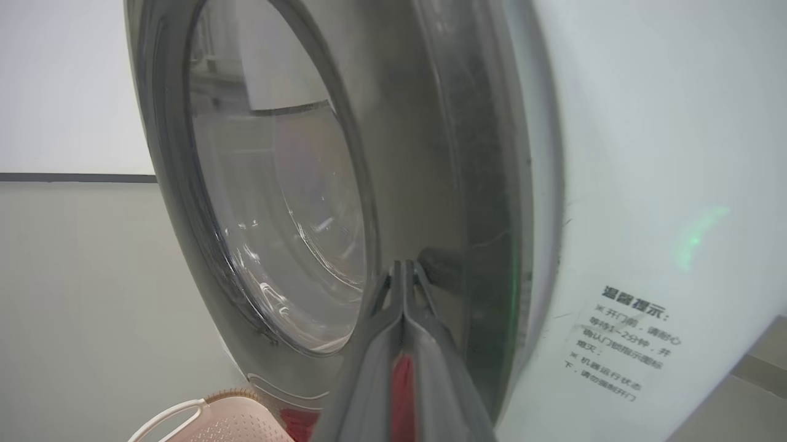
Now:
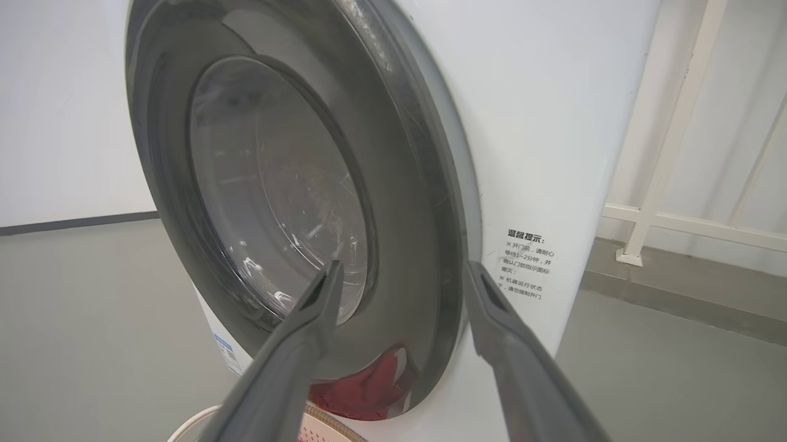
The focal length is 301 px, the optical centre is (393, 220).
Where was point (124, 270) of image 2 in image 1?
[137, 234]
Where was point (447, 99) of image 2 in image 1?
[538, 43]
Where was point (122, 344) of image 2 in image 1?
[119, 312]
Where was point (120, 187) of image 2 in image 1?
[144, 150]
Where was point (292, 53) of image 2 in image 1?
out of view
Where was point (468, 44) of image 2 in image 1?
out of view
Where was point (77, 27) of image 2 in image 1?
out of view
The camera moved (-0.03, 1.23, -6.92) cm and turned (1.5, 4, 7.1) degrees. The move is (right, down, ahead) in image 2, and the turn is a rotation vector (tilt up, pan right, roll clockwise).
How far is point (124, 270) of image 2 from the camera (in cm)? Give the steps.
Same point in image 1: (137, 234)
Lens distortion: too large to triangulate
Depth by eye ≈ 98.1 cm
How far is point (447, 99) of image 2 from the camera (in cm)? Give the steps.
Same point in image 1: (538, 43)
Lens distortion: small
With the camera's turn undone = (538, 43) rotated by (-1.5, -4, -7.1) degrees = (490, 44)
Disparity in y = 44 - 99 = -55 px
Pixels from centre = 44 - 220 = -176 px
Depth = (focal length · move down - pixels from centre · move ahead) / disparity = (301 · 1.23 - (-176) · (-6.92)) / (-55) = (370.23 - 1217.92) / (-55) = -847.69 / (-55) = 15.4 cm
